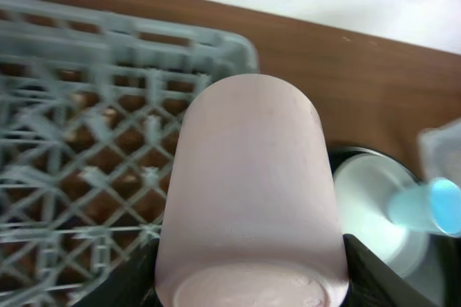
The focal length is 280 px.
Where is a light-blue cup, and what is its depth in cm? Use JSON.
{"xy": [428, 208], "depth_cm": 37.0}
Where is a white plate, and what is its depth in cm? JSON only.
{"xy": [370, 176], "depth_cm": 45.6}
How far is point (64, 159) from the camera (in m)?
0.32
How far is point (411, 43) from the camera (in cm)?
58.4
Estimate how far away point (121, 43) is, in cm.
31.7
